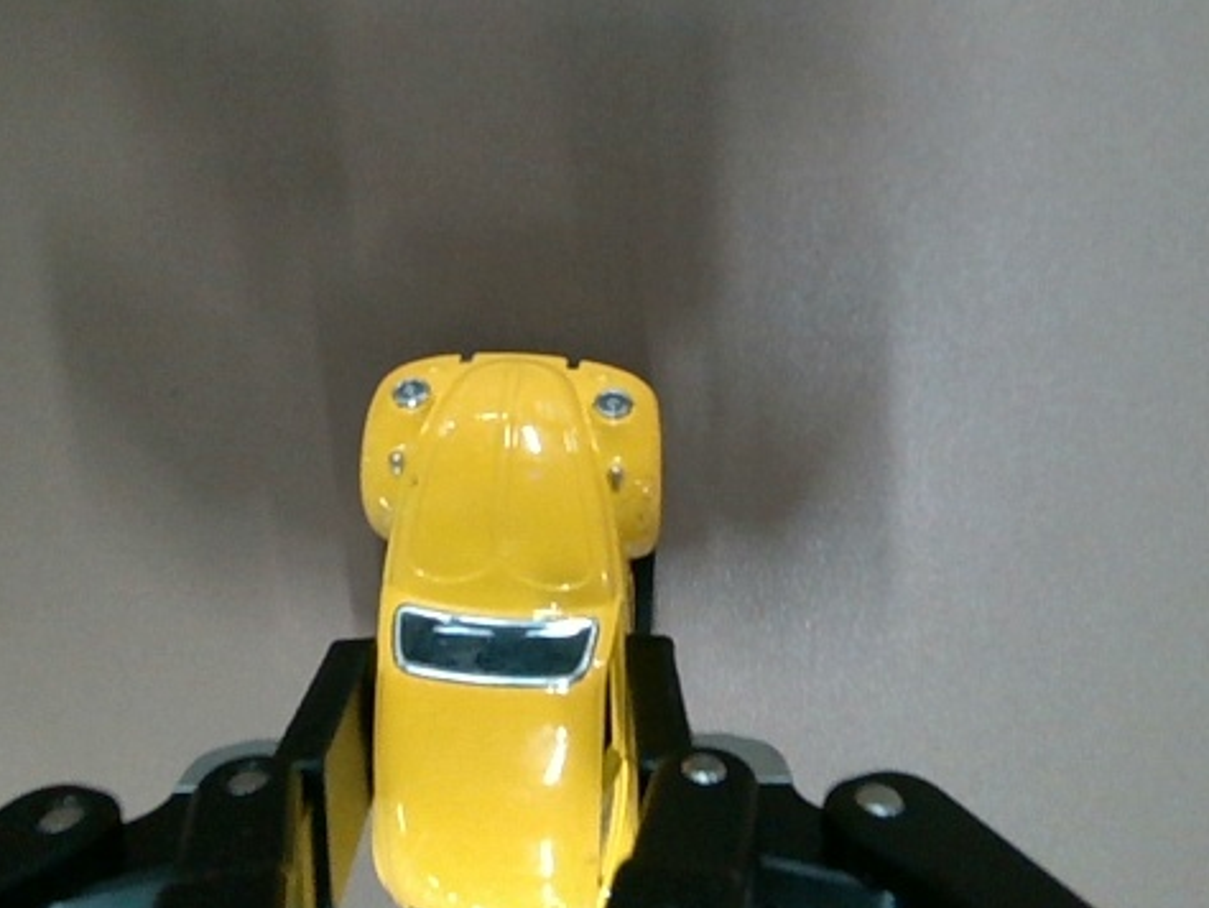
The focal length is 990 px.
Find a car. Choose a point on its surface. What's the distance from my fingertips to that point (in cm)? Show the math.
Where the fingertips would meet: at (502, 684), depth ≈ 16.4 cm
Car: at (506, 659), depth ≈ 13.1 cm
Forward = object depth − fingertip depth = 13.1 − 16.4 = -3.3 cm
Right of the fingertips ≈ 0.3 cm
Down from the fingertips ≈ -1.5 cm
Distance = √(forward² + right² + down²) = √((-3.3)² + 0.3² + (-1.5)²) = 3.6 cm
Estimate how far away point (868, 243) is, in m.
0.15
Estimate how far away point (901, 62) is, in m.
0.15
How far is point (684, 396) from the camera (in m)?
0.16
